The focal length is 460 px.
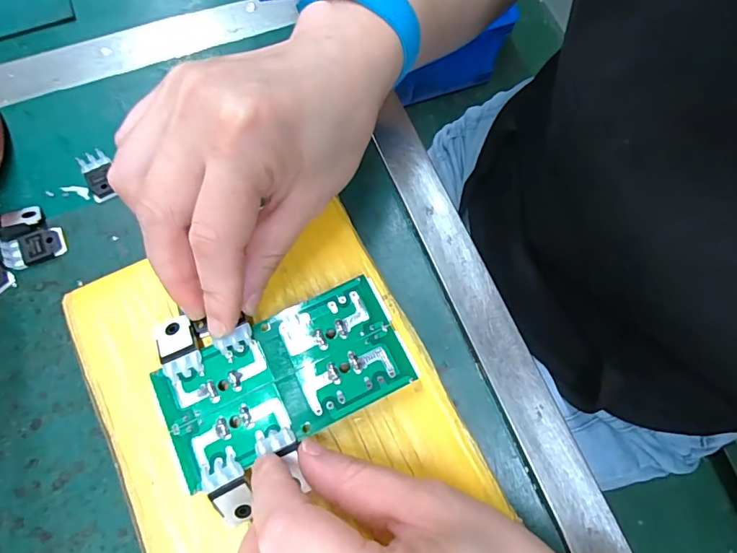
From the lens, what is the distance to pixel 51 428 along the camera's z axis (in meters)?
0.213

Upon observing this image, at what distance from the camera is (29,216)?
0.784ft

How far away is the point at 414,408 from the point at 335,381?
0.039m

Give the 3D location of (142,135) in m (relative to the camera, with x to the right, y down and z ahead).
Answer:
(-0.087, -0.054, 0.178)

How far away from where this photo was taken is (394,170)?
25.9 centimetres

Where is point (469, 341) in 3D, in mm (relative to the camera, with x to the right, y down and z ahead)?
(51, 33, 232)

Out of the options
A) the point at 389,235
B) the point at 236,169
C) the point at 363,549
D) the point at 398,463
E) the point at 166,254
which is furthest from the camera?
the point at 389,235

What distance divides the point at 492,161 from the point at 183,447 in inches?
12.02

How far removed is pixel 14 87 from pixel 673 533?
1205 millimetres

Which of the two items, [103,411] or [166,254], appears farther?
[103,411]

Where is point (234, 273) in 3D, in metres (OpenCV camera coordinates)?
(-0.051, -0.001, 0.175)

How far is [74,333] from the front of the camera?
0.214 meters

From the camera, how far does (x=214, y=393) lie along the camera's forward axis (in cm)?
19.6

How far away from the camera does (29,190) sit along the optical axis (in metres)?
0.250

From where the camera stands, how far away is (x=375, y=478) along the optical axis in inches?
6.52

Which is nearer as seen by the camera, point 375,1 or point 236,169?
point 236,169

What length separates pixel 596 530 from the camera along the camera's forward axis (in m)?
0.203

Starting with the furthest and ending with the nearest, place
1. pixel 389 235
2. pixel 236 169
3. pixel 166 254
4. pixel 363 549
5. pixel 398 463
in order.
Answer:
pixel 389 235 > pixel 398 463 > pixel 166 254 > pixel 236 169 > pixel 363 549

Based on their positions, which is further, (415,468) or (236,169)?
(415,468)

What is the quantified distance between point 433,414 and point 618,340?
0.138 m

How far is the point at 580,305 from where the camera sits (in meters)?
0.292

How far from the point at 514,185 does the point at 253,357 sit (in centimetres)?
23.1

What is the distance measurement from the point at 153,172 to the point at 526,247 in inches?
9.50
